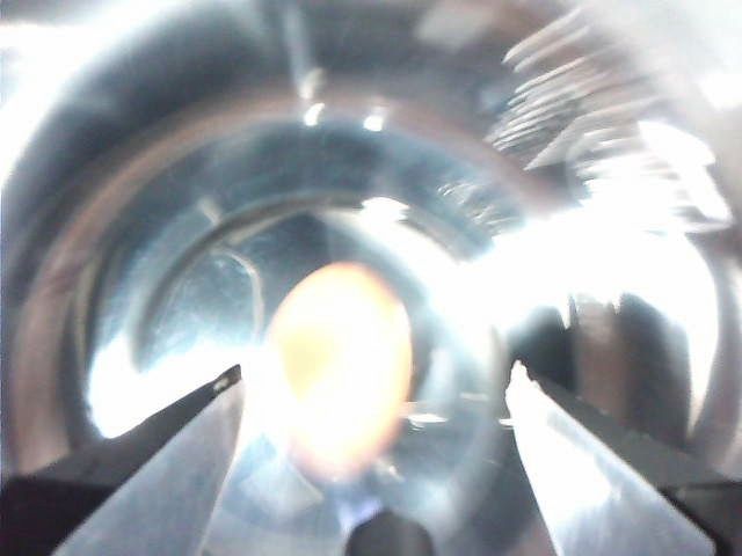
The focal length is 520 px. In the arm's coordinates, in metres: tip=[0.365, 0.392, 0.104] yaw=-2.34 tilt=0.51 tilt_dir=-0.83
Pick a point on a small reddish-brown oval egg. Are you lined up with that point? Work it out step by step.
Small reddish-brown oval egg: at (339, 365)
Where the gripper would land: (371, 366)
Gap right in the picture: about -0.013 m
Gap up in the picture: about 0.000 m
Picture right, in the arm's axes = (cos(yaw), sin(yaw)) = (cos(-2.34), sin(-2.34)) = (-0.696, -0.718)
Picture up, in the arm's axes = (-sin(yaw), cos(yaw)) = (0.718, -0.696)
Move = gap right * picture right + gap up * picture up = -0.013 * (-0.696, -0.718) + 0.000 * (0.718, -0.696) = (0.009, 0.009) m
New position = tip + move = (0.365, 0.392) + (0.009, 0.009) = (0.374, 0.401) m
Length of the move = sqrt(0.009^2 + 0.009^2) = 0.013 m
Lined up (within 0.02 m)? 0.013 < 0.02, so yes
